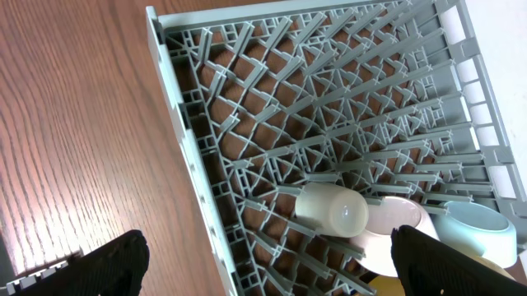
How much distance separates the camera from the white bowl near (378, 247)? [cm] 34.0 cm
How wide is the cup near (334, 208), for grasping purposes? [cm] 6.5 cm
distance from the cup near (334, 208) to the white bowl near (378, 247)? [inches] 3.3 in
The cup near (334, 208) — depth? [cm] 32.5 cm
